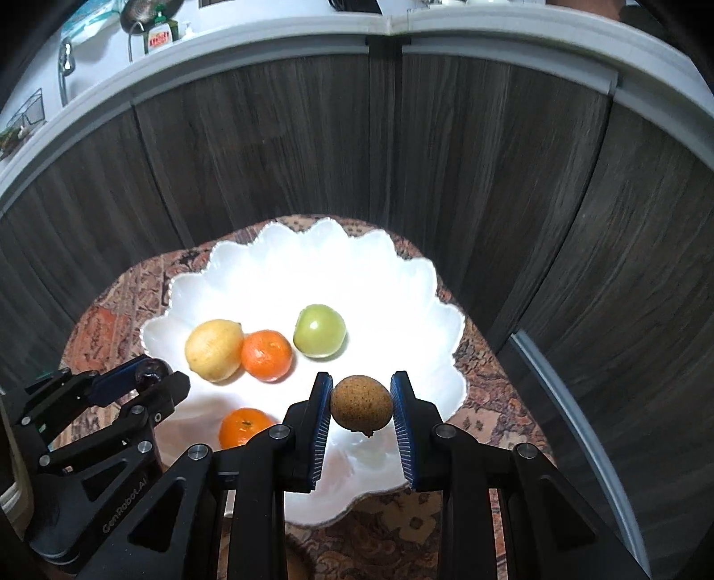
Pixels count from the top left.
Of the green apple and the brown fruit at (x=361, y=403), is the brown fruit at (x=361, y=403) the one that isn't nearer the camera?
no
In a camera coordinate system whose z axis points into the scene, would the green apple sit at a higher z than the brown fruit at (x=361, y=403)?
yes
